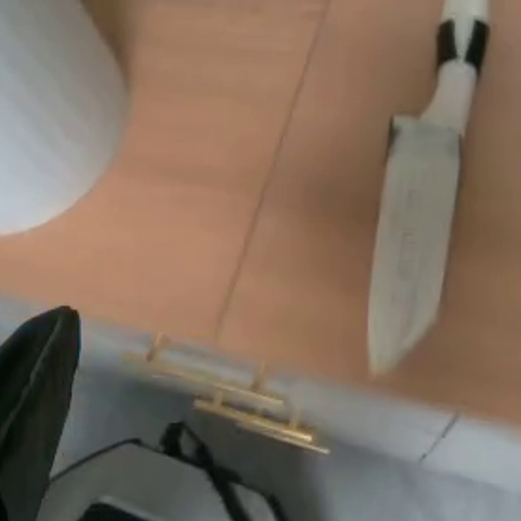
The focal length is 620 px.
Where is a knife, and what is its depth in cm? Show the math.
Location: (427, 138)
Edges: (386, 179), (455, 192)
Apparent span = √((455 − 386)² + (192 − 179)²) = 70 px
Real span ≈ 4.1 cm
Distance = focal length × real span / apparent span = 620 × 4.1 / 70 = 36.3 cm
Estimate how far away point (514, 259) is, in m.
0.36
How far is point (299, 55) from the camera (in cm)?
40.8
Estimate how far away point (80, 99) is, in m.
0.37
